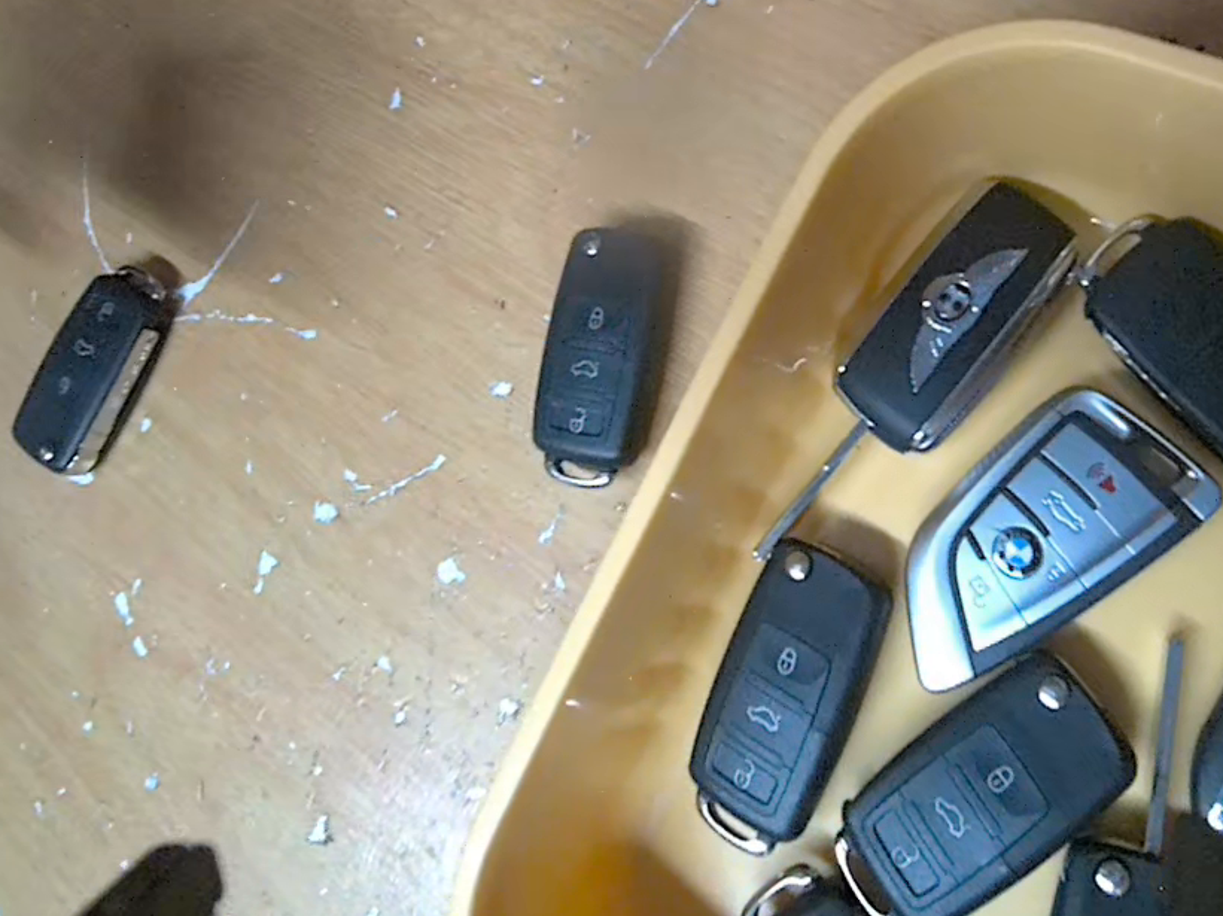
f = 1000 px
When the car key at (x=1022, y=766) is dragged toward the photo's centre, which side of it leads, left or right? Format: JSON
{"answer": "left"}
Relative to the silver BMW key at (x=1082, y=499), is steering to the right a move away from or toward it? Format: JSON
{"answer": "toward"}
